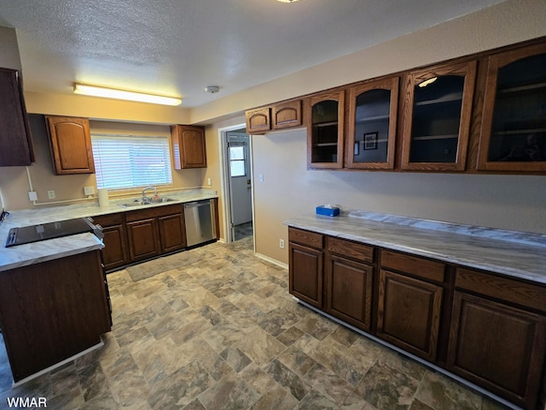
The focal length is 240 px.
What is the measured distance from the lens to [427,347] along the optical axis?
5.95 ft

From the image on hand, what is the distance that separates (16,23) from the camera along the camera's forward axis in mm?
1453

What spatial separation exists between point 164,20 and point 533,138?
2.42m

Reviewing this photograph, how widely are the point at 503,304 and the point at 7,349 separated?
3205 mm

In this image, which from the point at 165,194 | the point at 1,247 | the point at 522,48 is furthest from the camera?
the point at 165,194

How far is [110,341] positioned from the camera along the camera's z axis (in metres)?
2.10

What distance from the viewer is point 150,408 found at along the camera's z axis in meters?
1.55

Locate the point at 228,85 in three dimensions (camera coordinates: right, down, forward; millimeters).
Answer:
(-570, -1505, 2986)

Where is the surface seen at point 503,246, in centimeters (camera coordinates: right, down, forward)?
(157, 28, 175)

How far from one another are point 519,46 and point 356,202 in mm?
1569

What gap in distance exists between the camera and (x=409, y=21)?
1.69 metres

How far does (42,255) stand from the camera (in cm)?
166

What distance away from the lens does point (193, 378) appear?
1763mm

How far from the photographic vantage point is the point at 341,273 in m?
2.20

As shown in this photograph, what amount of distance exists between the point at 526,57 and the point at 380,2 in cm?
92

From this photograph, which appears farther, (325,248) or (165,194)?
(165,194)

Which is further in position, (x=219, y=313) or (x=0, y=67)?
(x=219, y=313)

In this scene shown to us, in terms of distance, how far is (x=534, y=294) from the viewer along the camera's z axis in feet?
4.61

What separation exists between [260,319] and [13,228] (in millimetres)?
2670

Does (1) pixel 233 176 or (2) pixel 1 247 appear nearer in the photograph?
(2) pixel 1 247

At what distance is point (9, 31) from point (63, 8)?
1.81ft

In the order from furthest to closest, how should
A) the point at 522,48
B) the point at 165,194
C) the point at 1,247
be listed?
the point at 165,194 → the point at 1,247 → the point at 522,48

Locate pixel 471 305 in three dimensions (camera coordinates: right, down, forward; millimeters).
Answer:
(1235, 623, 1606)
